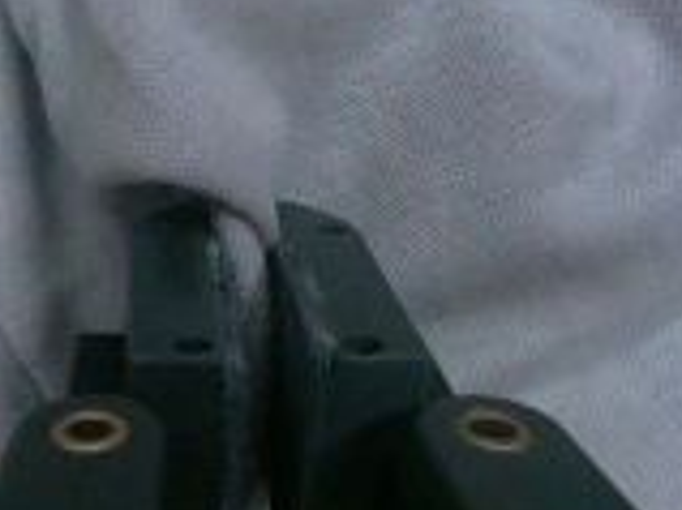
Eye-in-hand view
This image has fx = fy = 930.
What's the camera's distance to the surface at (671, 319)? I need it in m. about 0.110 metres
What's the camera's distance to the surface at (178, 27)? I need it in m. about 0.100 metres
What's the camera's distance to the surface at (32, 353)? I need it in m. about 0.090 metres
